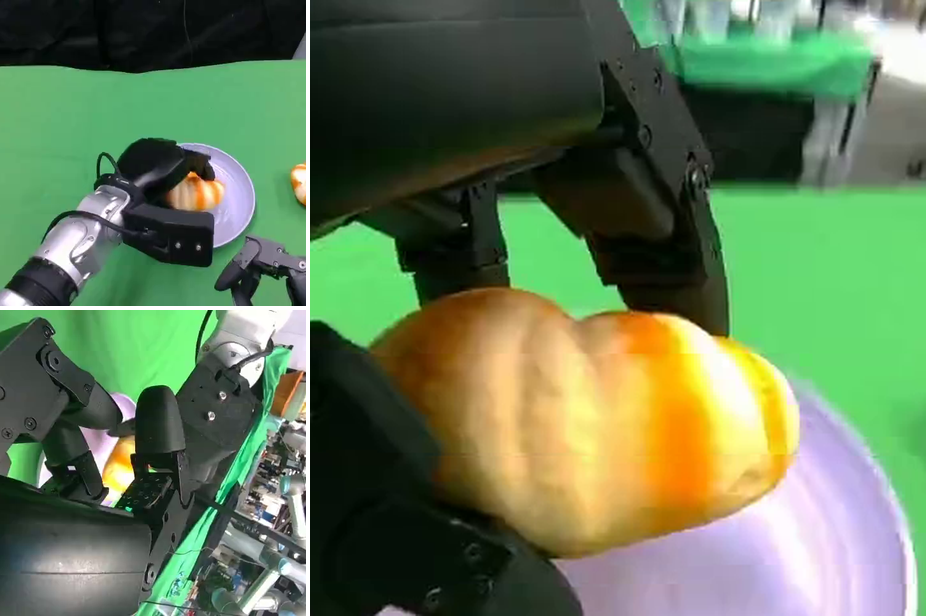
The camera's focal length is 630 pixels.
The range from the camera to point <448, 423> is 96 millimetres.
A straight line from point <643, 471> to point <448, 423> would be 35 millimetres long.
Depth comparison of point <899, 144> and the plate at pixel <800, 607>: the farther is point <899, 144>.
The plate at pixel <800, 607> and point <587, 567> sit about 66 millimetres from each other.
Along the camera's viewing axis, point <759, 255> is 432 millimetres out.
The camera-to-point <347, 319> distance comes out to 327 millimetres.
